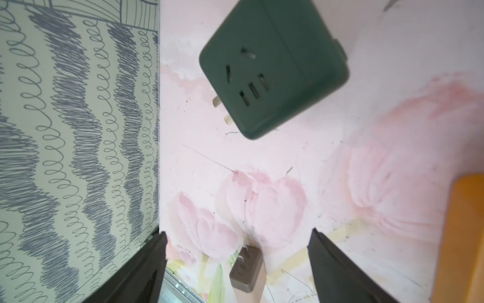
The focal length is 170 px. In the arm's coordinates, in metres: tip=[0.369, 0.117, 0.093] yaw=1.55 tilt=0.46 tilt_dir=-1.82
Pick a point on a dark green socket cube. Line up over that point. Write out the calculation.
Dark green socket cube: pixel (273, 58)
Spot straight below the gripper: (275, 175)
Offset right in the picture: about 0.008 m
Offset up in the picture: about 0.088 m
Picture right, in the arm's axes = (cos(yaw), sin(yaw)) = (cos(1.55), sin(1.55)) = (0.021, 1.000)
Picture up, in the arm's axes = (-sin(yaw), cos(yaw)) = (-1.000, 0.021)
Move = offset right * picture right + offset up * picture up = 0.008 * (0.021, 1.000) + 0.088 * (-1.000, 0.021) = (-0.088, 0.010) m
Goal = tip + move = (0.369, 0.117) + (-0.088, 0.010) = (0.281, 0.127) m
Distance to move = sqrt((-0.088)^2 + 0.010^2) = 0.089 m
Lined up already (within 0.02 m)? 0.089 >= 0.02, so no
